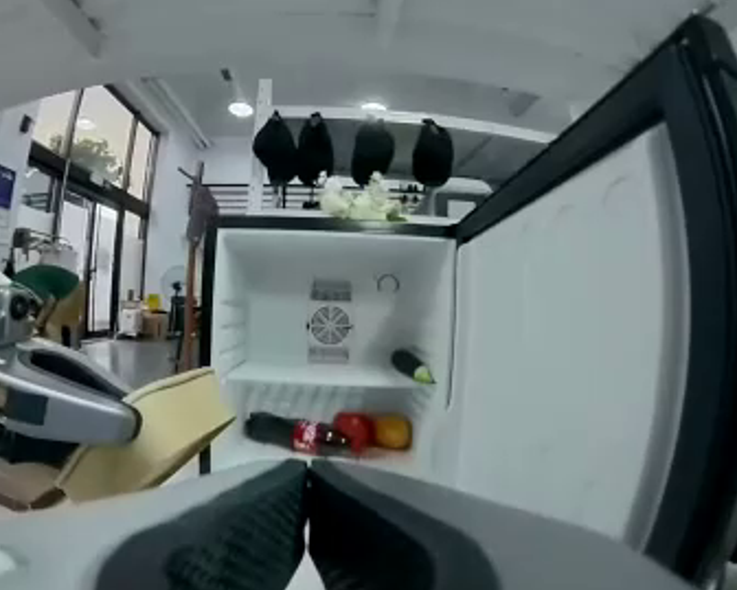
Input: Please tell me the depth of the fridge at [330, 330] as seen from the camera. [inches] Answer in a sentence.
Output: The fridge at [330, 330] sits 27.7 in from the camera.
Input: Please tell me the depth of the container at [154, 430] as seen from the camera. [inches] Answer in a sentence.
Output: The container at [154, 430] sits 6.6 in from the camera.
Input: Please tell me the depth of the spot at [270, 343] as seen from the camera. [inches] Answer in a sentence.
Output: The spot at [270, 343] sits 27.0 in from the camera.
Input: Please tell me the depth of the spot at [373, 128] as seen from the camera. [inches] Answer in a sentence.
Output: The spot at [373, 128] sits 44.8 in from the camera.
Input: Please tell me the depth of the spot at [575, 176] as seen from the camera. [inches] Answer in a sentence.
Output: The spot at [575, 176] sits 8.8 in from the camera.
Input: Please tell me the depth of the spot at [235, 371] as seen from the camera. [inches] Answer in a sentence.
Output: The spot at [235, 371] sits 22.0 in from the camera.
